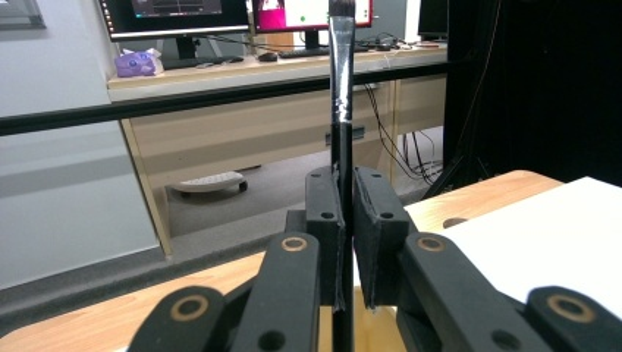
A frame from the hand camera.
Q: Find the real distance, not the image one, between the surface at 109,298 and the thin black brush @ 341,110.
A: Approximately 136.1 centimetres
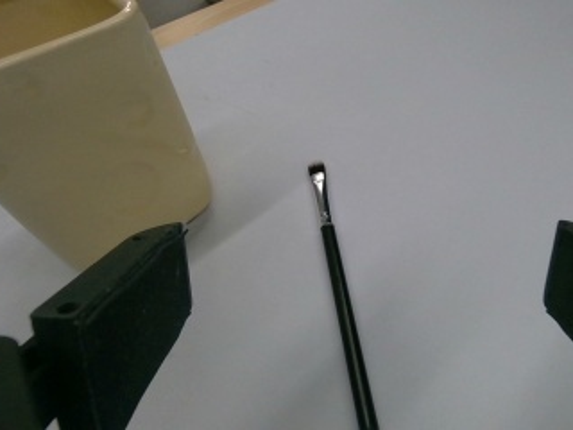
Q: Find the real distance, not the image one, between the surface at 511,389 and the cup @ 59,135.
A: Approximately 19.6 centimetres
